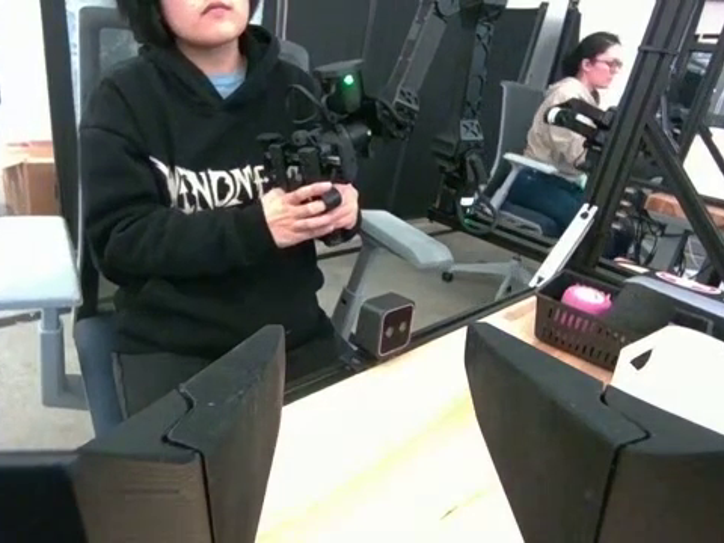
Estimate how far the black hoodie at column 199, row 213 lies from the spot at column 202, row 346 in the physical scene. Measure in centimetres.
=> approx. 16.7 cm
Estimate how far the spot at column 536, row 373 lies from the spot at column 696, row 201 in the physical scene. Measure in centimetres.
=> approx. 69.2 cm
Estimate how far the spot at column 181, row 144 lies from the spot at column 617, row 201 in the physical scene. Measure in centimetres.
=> approx. 59.8 cm
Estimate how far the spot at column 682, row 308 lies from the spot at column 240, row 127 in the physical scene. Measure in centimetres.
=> approx. 54.4 cm
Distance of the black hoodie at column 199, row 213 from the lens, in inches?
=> approx. 22.9 in
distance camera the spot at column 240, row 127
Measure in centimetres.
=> approx. 61.0 cm
